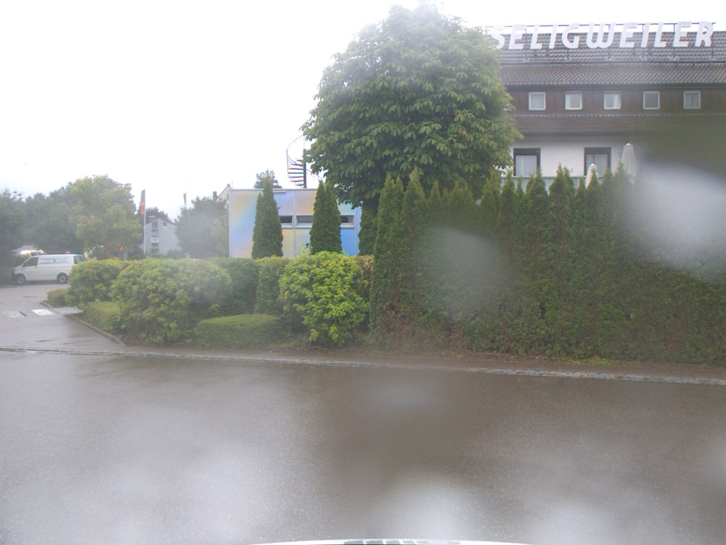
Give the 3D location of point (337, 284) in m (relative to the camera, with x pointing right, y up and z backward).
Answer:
(-0.46, -0.22, -13.29)

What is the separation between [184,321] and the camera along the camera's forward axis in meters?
14.6

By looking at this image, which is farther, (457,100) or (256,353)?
(457,100)

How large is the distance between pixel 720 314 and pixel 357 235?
18626 mm

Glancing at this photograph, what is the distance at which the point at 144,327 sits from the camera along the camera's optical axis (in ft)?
51.2

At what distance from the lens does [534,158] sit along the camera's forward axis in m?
33.6

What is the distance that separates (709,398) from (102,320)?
1334 cm

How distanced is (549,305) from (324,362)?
3.80 metres

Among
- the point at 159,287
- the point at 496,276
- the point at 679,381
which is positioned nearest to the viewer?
the point at 679,381

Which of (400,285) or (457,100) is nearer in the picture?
(400,285)

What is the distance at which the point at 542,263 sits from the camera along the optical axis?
12.0 m

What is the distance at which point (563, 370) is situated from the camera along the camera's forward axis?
11.1 m

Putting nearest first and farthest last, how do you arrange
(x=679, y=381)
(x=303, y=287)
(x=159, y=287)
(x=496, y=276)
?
(x=679, y=381), (x=496, y=276), (x=303, y=287), (x=159, y=287)

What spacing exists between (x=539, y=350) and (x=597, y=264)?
1643mm

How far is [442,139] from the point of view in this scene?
16.4 meters

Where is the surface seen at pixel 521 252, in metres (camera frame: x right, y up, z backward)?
(2.62, 0.31, -12.13)

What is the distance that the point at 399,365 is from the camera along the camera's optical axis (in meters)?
11.8

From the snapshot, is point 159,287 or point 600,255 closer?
point 600,255

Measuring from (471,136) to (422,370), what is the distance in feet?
20.1

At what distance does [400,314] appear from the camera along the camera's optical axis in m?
12.9

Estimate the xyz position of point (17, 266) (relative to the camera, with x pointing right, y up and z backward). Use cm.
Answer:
(-2610, 40, -5526)

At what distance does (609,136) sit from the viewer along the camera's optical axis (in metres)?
32.6

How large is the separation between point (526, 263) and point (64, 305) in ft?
57.2
